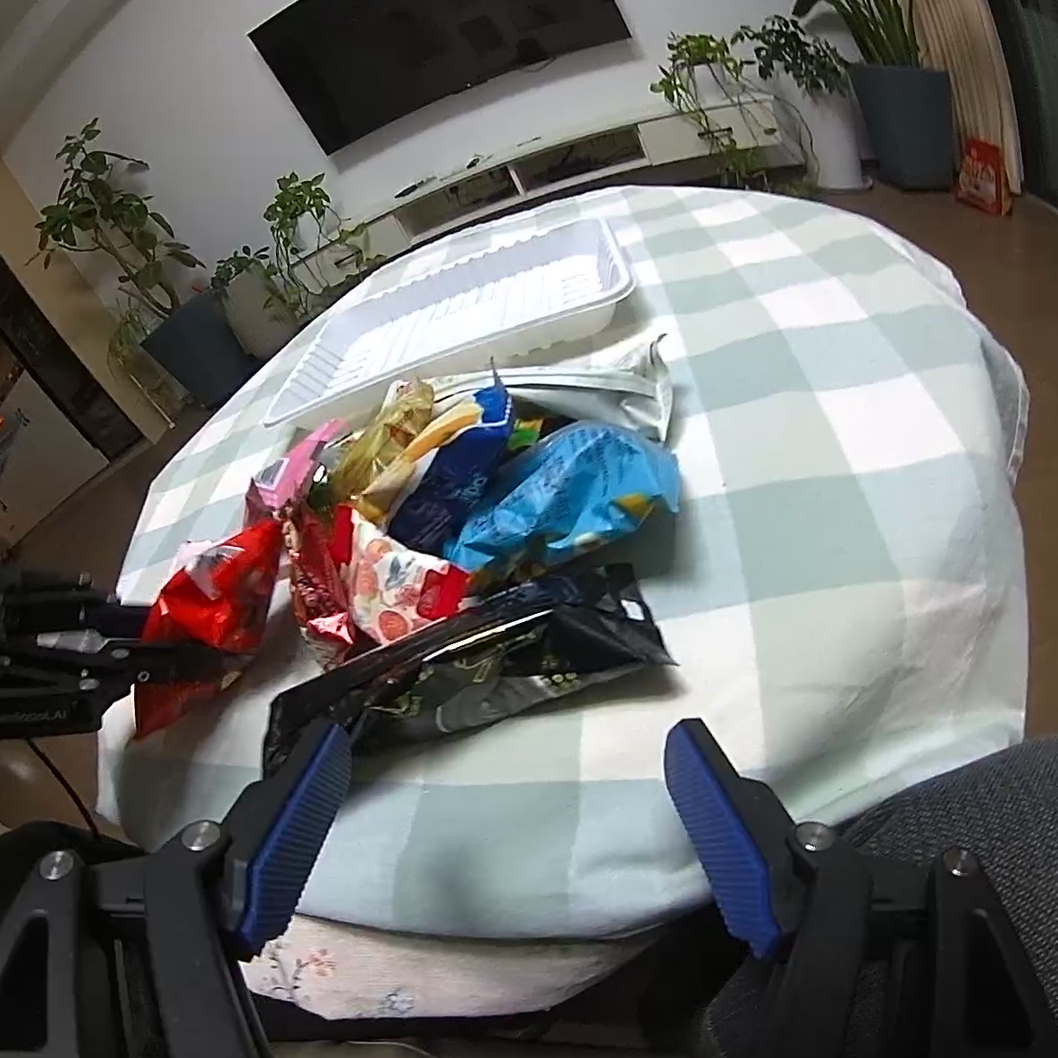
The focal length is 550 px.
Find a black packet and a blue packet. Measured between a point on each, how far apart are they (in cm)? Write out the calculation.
Black packet: pixel (563, 633), depth ≈ 15.5 cm
Blue packet: pixel (588, 483), depth ≈ 18.6 cm
Offset across the image ≈ 5.0 cm
Depth offset = 18.6 − 15.5 = 3.1 cm
Distance = √(offset across the image² + depth offset²) = √(5.0² + 3.1²) = 5.9 cm
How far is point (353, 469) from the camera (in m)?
0.236
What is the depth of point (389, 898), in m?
0.147
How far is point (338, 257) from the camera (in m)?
1.883
